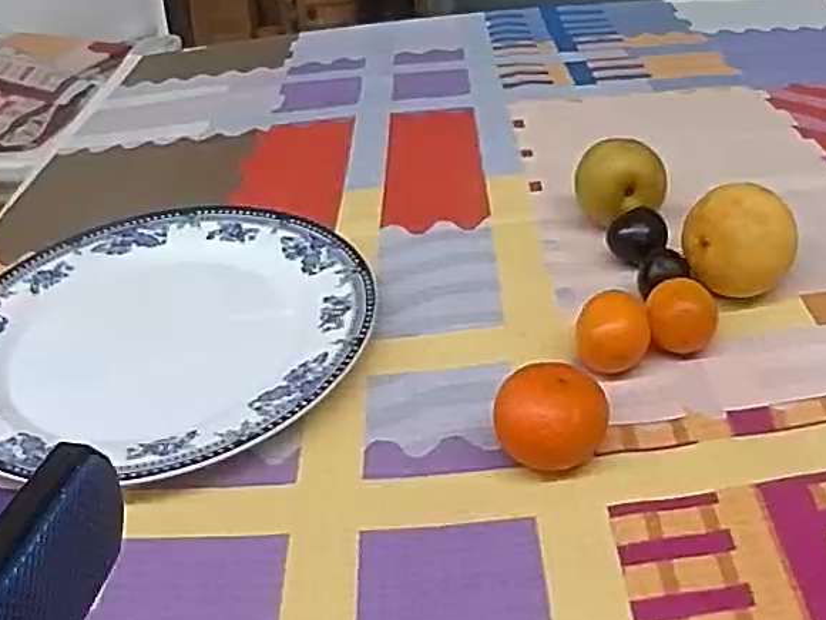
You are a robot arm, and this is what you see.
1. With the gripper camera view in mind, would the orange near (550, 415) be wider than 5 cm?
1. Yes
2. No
2.
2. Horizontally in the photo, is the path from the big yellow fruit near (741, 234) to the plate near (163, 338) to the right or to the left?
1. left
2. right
1.
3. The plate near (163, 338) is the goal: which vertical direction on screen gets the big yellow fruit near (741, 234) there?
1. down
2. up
1.
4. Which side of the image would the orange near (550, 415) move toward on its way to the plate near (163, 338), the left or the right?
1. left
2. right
1.
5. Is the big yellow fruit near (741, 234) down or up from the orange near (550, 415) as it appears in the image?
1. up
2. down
1.
